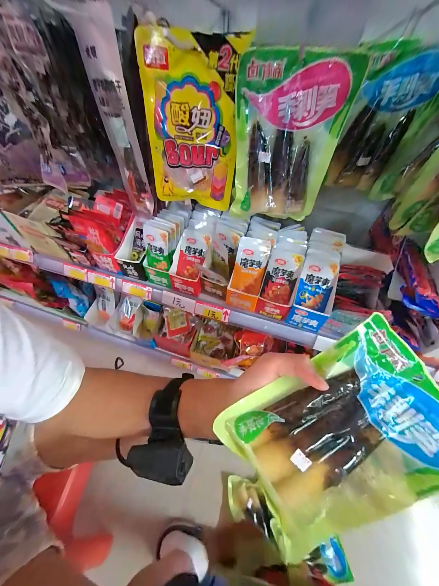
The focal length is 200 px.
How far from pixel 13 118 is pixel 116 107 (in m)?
0.26

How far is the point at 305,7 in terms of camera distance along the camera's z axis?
279 millimetres

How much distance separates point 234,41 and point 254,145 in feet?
0.35

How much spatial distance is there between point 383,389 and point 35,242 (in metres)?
0.78

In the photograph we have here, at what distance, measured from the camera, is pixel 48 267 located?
0.58 meters

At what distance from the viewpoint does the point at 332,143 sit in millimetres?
281

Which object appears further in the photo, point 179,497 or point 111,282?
point 179,497

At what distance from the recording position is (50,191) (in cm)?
55.0

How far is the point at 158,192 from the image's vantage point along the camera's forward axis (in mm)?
392

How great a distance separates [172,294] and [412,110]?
559mm

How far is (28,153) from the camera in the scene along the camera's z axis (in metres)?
0.43

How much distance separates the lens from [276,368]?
205mm

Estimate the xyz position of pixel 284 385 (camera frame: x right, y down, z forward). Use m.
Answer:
(0.067, 0.095, 0.203)

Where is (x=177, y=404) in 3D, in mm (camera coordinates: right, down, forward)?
(-52, 138, 244)

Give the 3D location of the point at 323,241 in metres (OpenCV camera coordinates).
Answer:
(0.233, -0.115, 0.441)

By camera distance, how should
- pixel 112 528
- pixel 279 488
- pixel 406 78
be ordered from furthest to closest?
pixel 112 528 → pixel 406 78 → pixel 279 488

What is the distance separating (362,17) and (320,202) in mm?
280

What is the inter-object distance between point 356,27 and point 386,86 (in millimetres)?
90

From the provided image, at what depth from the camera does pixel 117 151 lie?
380mm

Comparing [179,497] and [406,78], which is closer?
[406,78]

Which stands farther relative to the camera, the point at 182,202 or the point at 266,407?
the point at 182,202

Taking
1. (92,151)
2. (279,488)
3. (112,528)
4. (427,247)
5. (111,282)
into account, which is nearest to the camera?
(279,488)

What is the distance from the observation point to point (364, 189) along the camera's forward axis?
0.40m
